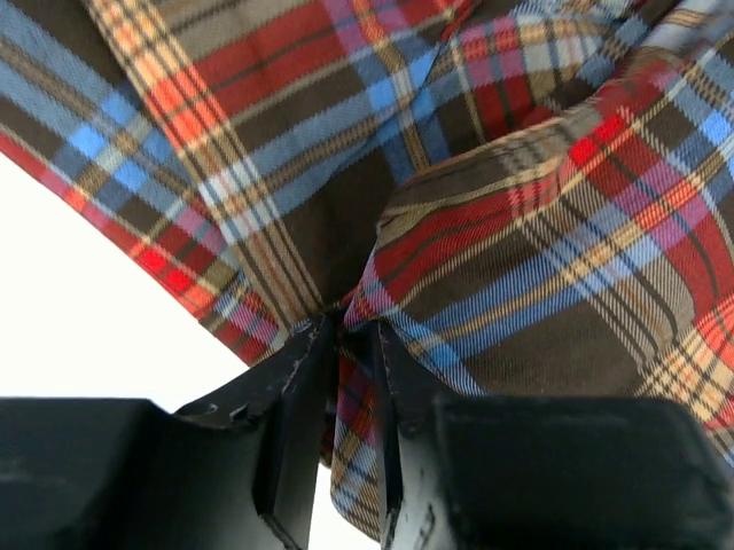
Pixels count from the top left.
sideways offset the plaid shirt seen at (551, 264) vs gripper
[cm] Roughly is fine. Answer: It's 6 cm to the right.
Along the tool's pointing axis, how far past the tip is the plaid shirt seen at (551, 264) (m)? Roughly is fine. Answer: About 0.01 m.
